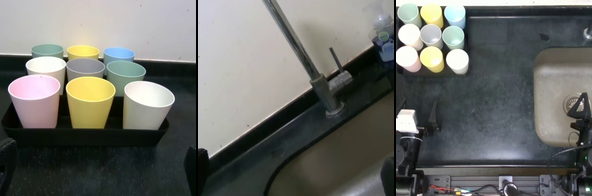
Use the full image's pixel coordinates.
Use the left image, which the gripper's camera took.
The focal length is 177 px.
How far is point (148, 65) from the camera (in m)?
0.476
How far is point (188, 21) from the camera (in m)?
0.439
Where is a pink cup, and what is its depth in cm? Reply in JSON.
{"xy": [35, 101], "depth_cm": 23.6}
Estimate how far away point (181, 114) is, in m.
0.375
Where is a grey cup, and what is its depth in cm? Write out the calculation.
Pixel: (85, 68)
Opposite edges: (66, 70), (105, 66)
Span in pixels = sqrt((105 - 66)**2 + (70 - 66)**2) = 39 px
Actual span ~ 7.7 cm
Depth = focal length * actual span / span in pixels = 177 * 7.7 / 39 = 34.9 cm
